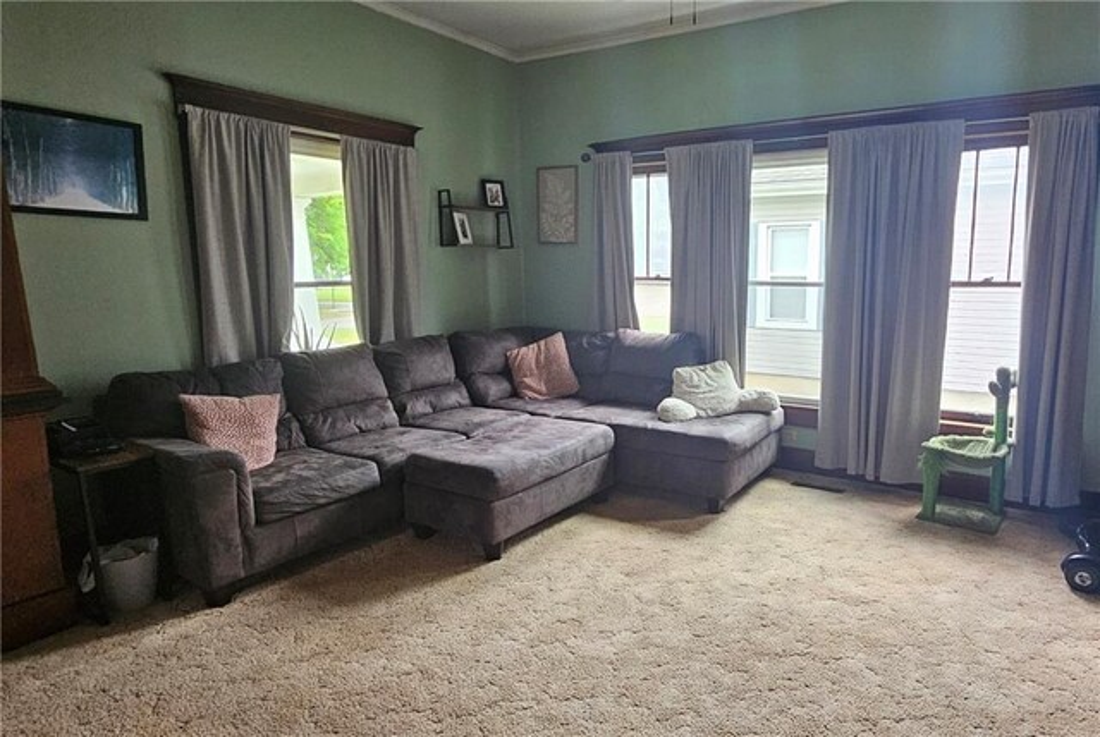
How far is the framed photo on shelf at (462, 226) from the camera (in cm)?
507.0
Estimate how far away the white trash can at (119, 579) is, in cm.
281.2
